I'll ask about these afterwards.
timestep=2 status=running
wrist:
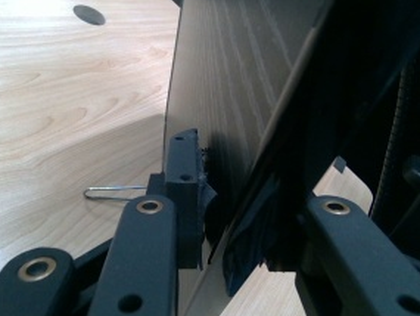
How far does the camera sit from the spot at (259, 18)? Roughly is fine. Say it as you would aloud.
Seven centimetres
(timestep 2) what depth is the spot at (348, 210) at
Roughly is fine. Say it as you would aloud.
Eight centimetres
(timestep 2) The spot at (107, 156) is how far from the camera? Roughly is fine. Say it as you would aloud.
Thirty-two centimetres
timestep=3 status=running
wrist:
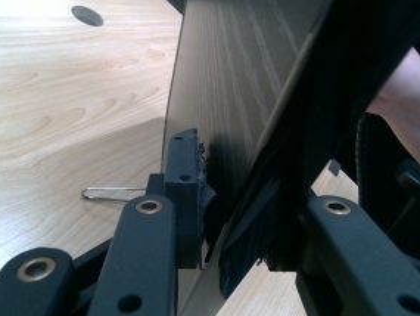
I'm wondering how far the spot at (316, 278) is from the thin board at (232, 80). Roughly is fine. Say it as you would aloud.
Six centimetres
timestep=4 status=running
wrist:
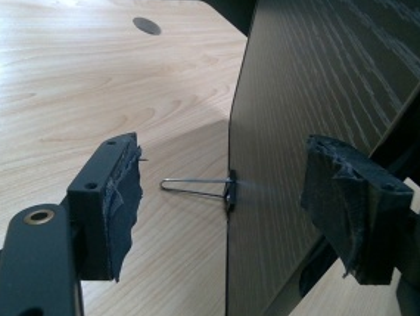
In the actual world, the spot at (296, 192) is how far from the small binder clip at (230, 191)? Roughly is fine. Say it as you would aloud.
Eighteen centimetres
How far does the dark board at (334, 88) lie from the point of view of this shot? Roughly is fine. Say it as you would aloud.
Twelve centimetres
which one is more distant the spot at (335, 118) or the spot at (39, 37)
The spot at (39, 37)
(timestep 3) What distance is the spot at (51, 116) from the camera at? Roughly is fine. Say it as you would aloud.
Thirty-two centimetres
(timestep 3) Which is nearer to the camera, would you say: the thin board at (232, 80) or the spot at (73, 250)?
The thin board at (232, 80)
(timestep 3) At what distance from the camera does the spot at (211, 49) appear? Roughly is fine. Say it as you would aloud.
Fifteen centimetres
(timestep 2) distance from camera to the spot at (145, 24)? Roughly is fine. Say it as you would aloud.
Fifty-four centimetres
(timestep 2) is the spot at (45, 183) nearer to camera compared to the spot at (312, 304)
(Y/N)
N
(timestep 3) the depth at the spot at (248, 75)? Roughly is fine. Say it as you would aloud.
Eight centimetres
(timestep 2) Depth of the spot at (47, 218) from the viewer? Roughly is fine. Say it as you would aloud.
Twenty-five centimetres
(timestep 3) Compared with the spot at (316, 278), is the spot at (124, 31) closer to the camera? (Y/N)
N
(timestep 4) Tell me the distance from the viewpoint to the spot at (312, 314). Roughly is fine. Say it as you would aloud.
Thirty centimetres
